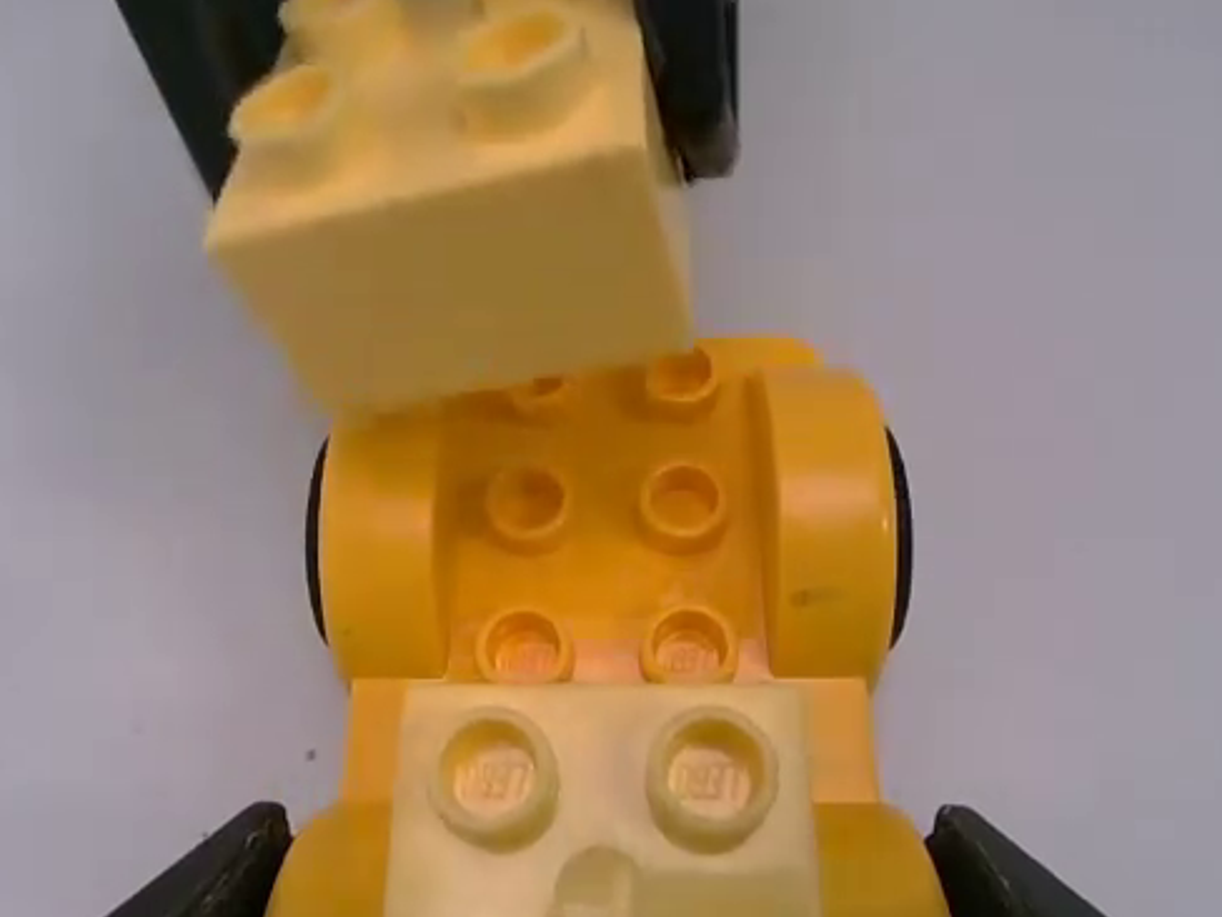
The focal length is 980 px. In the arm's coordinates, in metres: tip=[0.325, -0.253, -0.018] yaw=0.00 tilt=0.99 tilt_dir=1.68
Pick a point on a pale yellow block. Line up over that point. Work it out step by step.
Pale yellow block: pixel (599, 890)
Spot straight below the gripper: (599, 863)
Gap right in the picture ≈ 0.004 m
Gap up in the picture ≈ -0.006 m
Picture right, in the arm's axes = (cos(yaw), sin(yaw)) = (cos(0.00), sin(0.00)) = (1.000, 0.000)
Picture up, in the arm's axes = (-sin(yaw), cos(yaw)) = (0.000, 1.000)
Move = gap right × picture right + gap up × picture up = 0.004 × (1.000, 0.000) + (-0.006) × (0.000, 1.000) = (0.004, -0.006) m
New position = tip + move = (0.325, -0.253) + (0.004, -0.006) = (0.329, -0.259) m
Length of the move = √(0.004² + (-0.006)²) = 0.007 m
Lined up already (within 0.02 m)? 0.007 < 0.02, so yes
